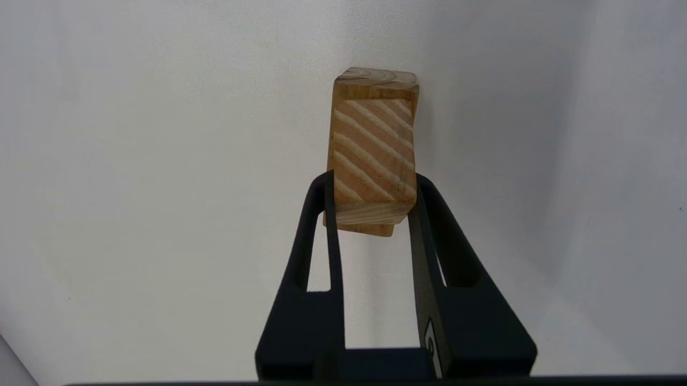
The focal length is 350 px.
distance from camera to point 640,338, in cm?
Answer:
19.3 cm
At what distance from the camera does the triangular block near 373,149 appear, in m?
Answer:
0.110 m
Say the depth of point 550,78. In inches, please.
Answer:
5.6 in
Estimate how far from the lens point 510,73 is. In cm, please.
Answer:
14.5 cm
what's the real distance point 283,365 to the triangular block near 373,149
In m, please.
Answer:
0.069 m
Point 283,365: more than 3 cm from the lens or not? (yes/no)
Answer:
yes
